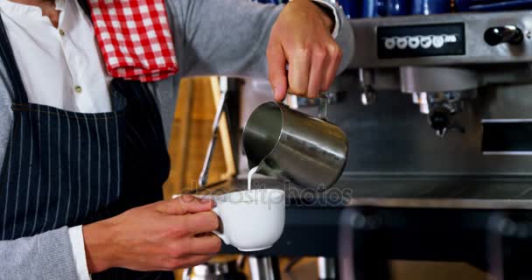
**Range to the machine control panel near x=421, y=40? A rough figure will do. Reply in plain English.**
That's 1.7 metres.

**Is the width of the white coffee cup above 0.04 metres? Reply YES or NO.**
YES

**Quick check: how far is the machine control panel near x=421, y=40 from the stainless steel milk pitcher near x=295, y=145? A rough figure will do. Reply in plain English.**
Roughly 0.5 metres in a straight line.

**How far away does the stainless steel milk pitcher sit from the point where this was shot? A rough figure will do. Reply in plain English.**
Depth: 1.3 metres.

